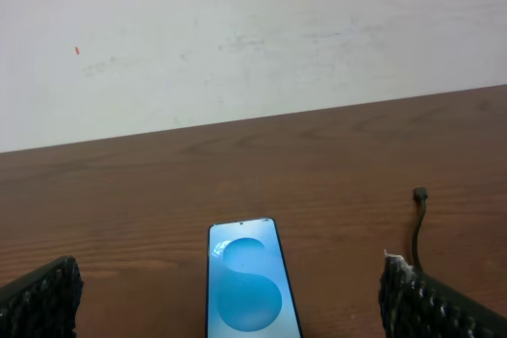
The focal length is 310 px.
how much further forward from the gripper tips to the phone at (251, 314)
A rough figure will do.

about 4 inches

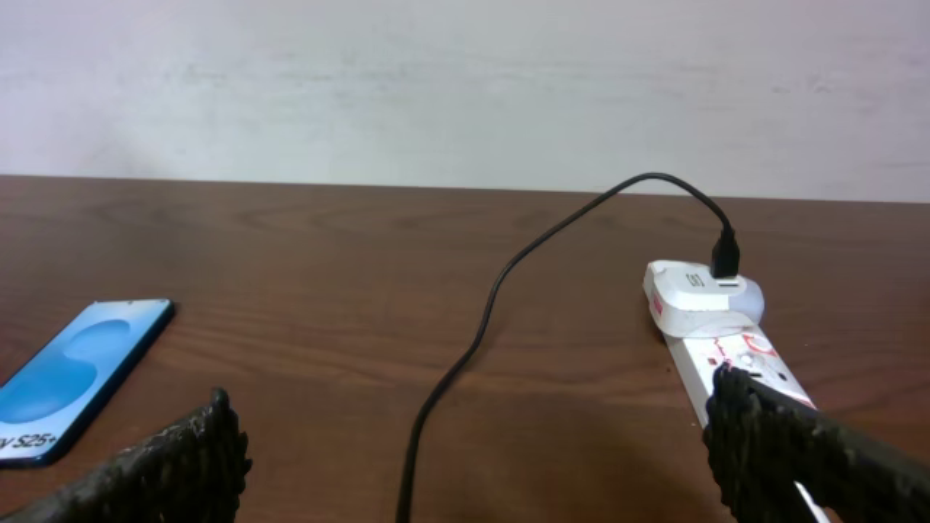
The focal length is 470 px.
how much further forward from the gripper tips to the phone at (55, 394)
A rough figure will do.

about 7 inches

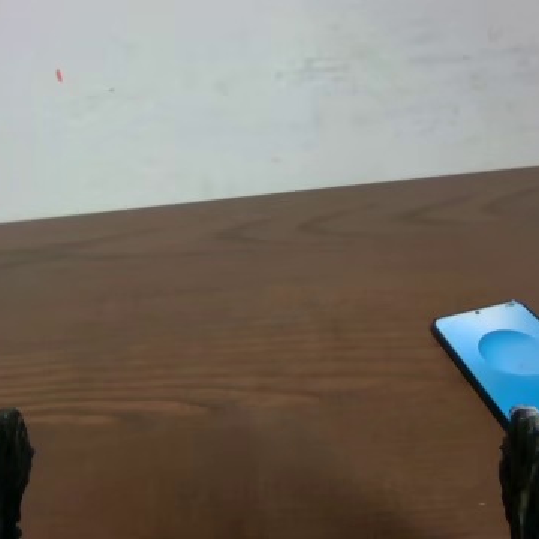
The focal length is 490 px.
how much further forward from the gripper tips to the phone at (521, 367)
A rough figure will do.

about 7 inches

